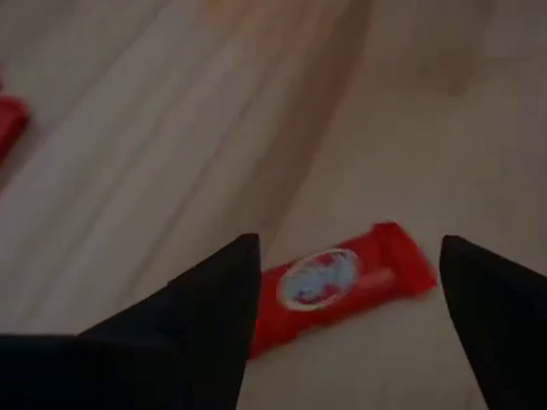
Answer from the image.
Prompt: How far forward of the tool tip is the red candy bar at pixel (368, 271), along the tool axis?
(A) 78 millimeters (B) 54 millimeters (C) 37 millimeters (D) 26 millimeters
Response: B

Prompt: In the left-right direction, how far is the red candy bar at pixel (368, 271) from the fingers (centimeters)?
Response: 1.1 centimeters right

